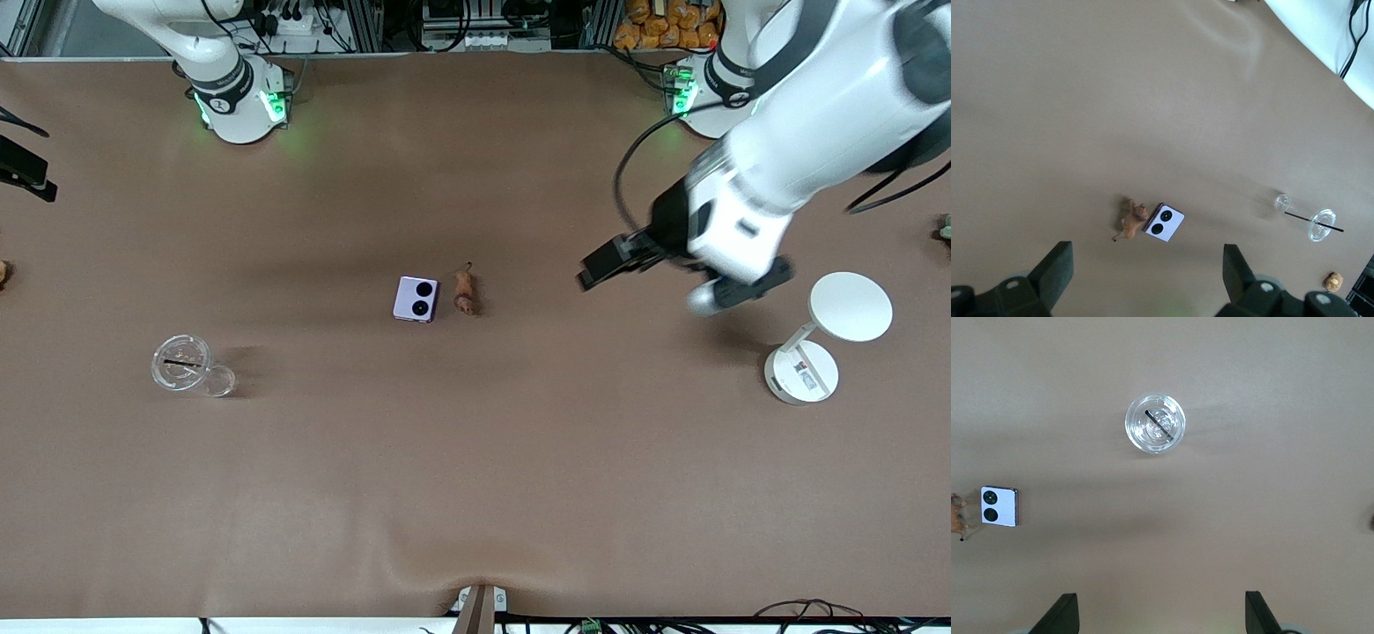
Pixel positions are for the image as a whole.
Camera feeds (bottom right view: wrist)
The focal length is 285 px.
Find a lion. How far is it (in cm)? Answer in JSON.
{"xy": [954, 514], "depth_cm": 61.5}
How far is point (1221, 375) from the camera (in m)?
0.576
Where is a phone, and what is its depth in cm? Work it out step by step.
Position in the image: (999, 506)
Endpoints: (999, 487), (999, 525)
Span in the image = 525 - 487 = 38 px
Real span: about 8.8 cm
Depth = focal length * real span / span in the image = 285 * 8.8 / 38 = 66.0 cm
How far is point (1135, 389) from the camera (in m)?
0.585
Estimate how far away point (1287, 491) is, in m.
0.623
